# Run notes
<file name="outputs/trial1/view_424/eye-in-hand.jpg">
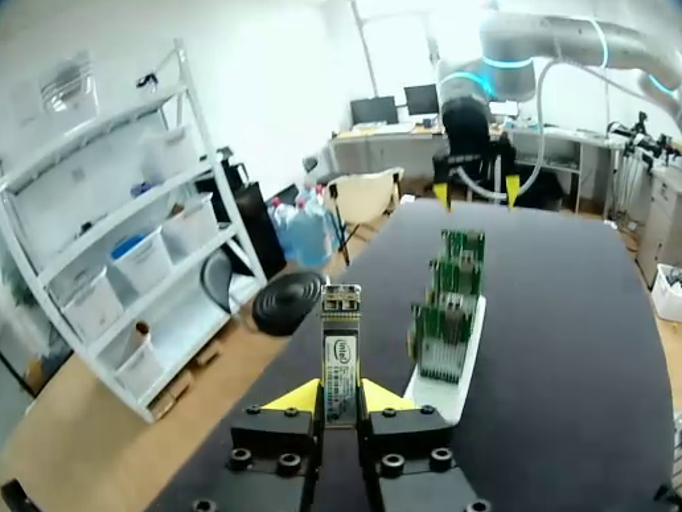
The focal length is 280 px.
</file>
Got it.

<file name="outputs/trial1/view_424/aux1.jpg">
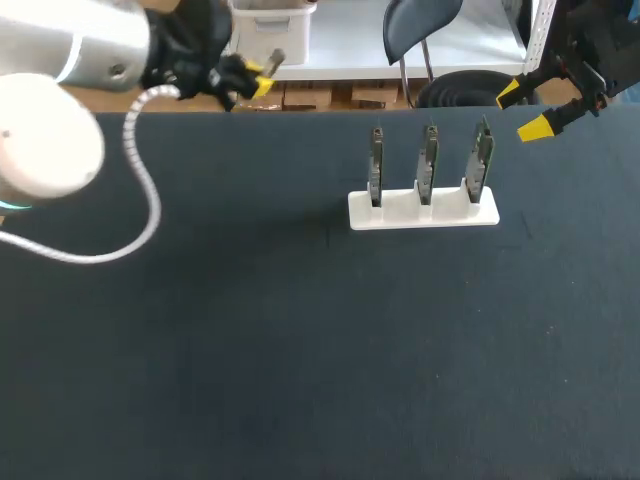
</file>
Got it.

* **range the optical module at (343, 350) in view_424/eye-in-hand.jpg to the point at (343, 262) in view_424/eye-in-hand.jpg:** 2.0 m
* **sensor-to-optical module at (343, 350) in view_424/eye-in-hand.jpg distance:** 0.1 m
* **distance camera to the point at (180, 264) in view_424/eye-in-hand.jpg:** 1.3 m
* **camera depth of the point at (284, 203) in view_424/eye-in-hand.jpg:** 2.5 m
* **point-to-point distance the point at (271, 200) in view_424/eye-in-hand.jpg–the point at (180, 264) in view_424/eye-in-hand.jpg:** 1.3 m
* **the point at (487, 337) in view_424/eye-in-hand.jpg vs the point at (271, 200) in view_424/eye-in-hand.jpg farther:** the point at (271, 200) in view_424/eye-in-hand.jpg
